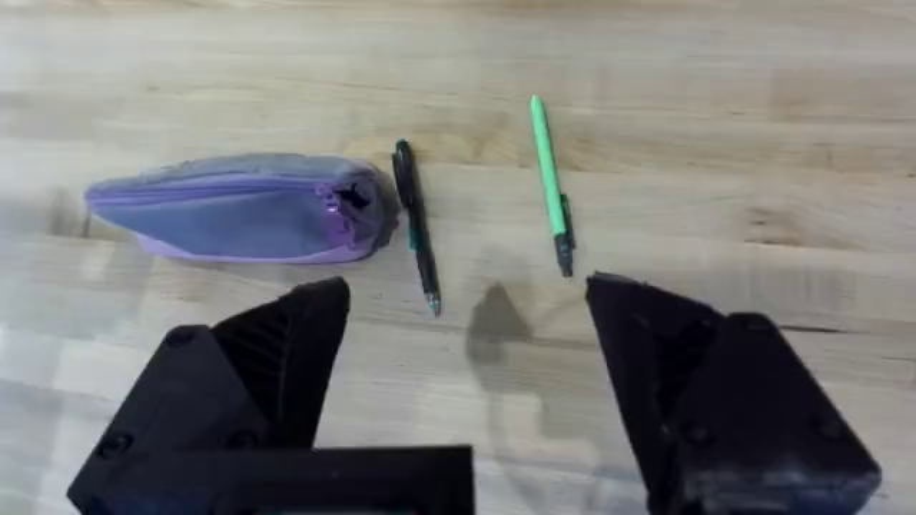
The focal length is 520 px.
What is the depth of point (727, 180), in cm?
38.7
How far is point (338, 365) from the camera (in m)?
0.425
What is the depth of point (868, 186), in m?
0.369
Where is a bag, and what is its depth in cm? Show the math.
Location: (236, 209)
Endpoints: (88, 208), (397, 208)
Size in the image = 397 - 88 = 309 px
Physical size: about 22.7 cm
Distance from the camera = focal length * physical size / size in the image = 520 * 22.7 / 309 = 38.2 cm
